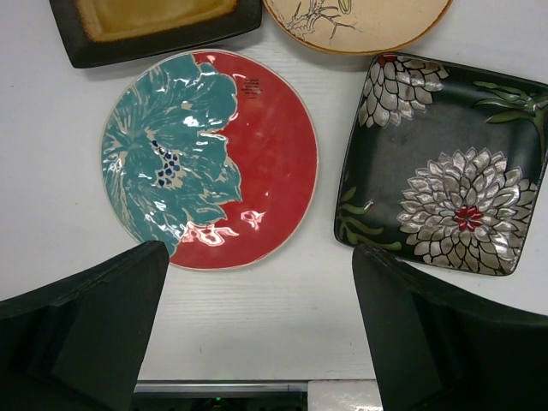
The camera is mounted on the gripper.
Query: The spot occupied by the dark glossy rectangular plate located at (x=443, y=167) is where the red-teal floral plate located at (x=210, y=147) needs to end up; what move in the camera's left/right, up/down and forward/back directions gets it there? Give it in centimetres. Positive means right and down and forward.
Result: 23.8, 1.9, 0.3
Query: For the red-teal floral plate located at (x=210, y=147) to end up at the round matte beige plate located at (x=334, y=26), does it shift right or left?
Result: right
Query: For moving the red-teal floral plate located at (x=210, y=147) to the round matte beige plate located at (x=334, y=26), state the direction in the image: up or down.
Result: up
